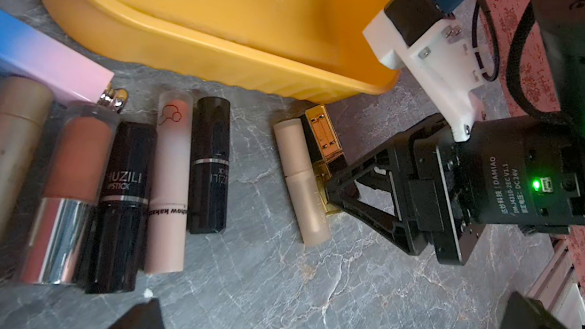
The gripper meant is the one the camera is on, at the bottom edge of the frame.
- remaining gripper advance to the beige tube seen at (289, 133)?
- 16.7 centimeters
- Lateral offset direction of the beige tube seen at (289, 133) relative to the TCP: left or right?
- left
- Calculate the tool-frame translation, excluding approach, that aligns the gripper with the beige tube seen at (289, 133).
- 3.2 centimeters left; 4.3 centimeters down
